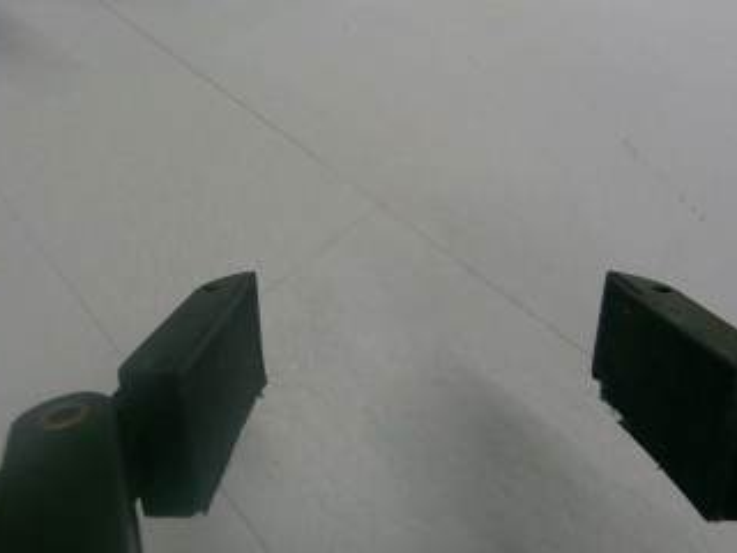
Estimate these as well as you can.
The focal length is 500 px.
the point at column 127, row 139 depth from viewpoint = 20.0 cm
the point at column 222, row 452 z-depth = 8.0 cm
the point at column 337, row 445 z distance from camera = 13.0 cm
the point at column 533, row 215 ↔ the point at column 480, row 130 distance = 4.6 cm
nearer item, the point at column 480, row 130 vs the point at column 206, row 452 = The point at column 206, row 452
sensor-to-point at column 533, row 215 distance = 17.0 cm
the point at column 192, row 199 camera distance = 18.0 cm
